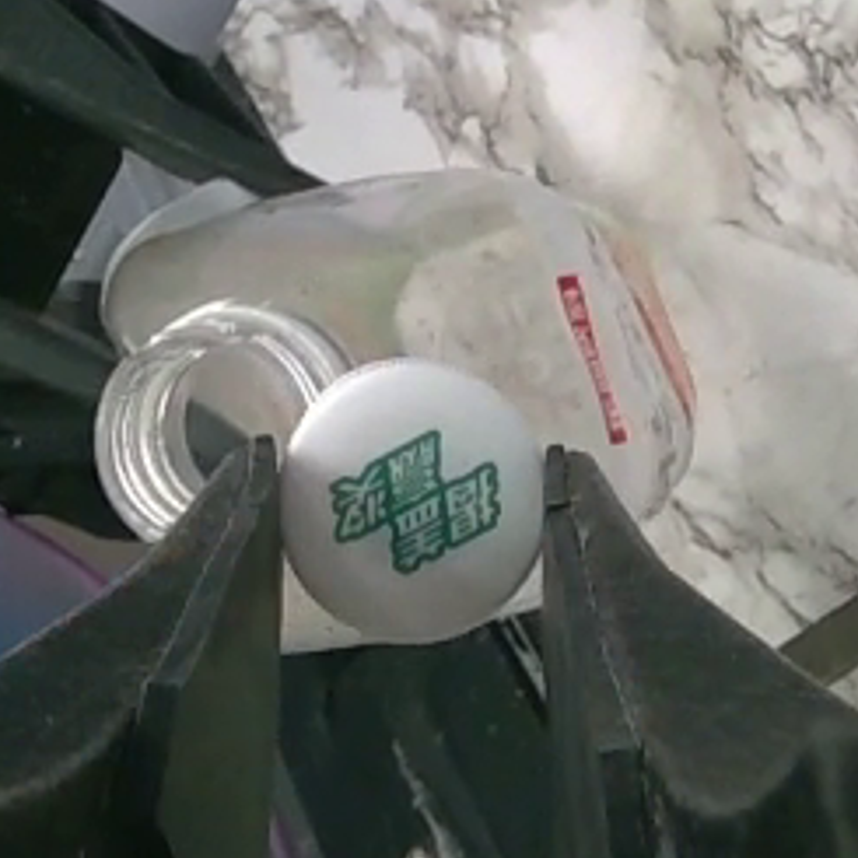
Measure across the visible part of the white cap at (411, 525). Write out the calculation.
Real size ≈ 3.0 cm
Opposite edges: (411, 362), (411, 639)
Apparent size = 639 − 362 = 277 px
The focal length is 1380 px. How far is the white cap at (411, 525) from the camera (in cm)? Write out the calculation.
Distance from the camera = focal length × real size ÷ apparent size = 1380 × 3.0 ÷ 277 = 14.9 cm
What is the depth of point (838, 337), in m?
0.413
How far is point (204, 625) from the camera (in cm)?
9.6
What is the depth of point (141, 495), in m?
0.176
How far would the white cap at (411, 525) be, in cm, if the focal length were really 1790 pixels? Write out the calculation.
Distance from the camera = focal length × real size ÷ apparent size = 1790 × 3.0 ÷ 277 = 19.4 cm
